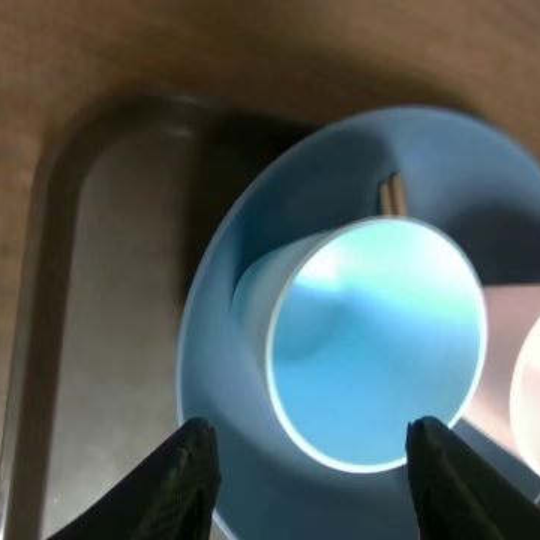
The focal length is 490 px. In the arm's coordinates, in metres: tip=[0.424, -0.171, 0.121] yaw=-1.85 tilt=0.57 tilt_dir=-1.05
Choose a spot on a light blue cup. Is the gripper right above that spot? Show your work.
Light blue cup: pixel (359, 300)
Where the gripper would land: (200, 346)
Gap right in the image ≈ 0.074 m
Gap up in the image ≈ 0.013 m
Image right, in the arm's axes = (cos(yaw), sin(yaw)) = (cos(-1.85), sin(-1.85)) = (-0.276, -0.961)
Image up, in the arm's axes = (-sin(yaw), cos(yaw)) = (0.961, -0.276)
Move = gap right × image right + gap up × image up = 0.074 × (-0.276, -0.961) + 0.013 × (0.961, -0.276) = (-0.008, -0.075) m
Target = tip + move = (0.424, -0.171) + (-0.008, -0.075) = (0.416, -0.246) m
Length of the move = √((-0.008)² + (-0.075)²) = 0.075 m
Lined up (within 0.02 m)? 0.075 ≥ 0.02, so no
